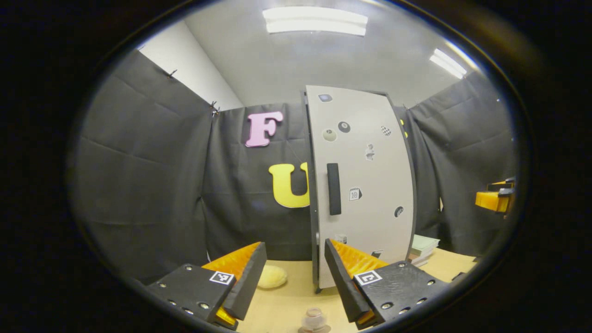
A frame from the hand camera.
[request] I need the depth offset of the point at (226, 98) relative to the point at (262, 225), please.
Options: 1.103 m | 1.574 m | 0.772 m | 2.248 m
[reply] 1.103 m
[request] Which lies at the greater depth: the point at (263, 126) or the point at (244, 237)?
Options: the point at (263, 126) | the point at (244, 237)
[reply] the point at (263, 126)
[request] Need to know the nearer one: the point at (286, 274) or the point at (286, 110).
Options: the point at (286, 274) | the point at (286, 110)
[reply] the point at (286, 274)
[request] The point at (366, 70) — depth?
Options: 3.477 m | 1.611 m
[reply] 1.611 m
[request] Distance, the point at (226, 98) to the point at (263, 126)?
Options: 1.564 m | 2.771 m
[reply] 1.564 m
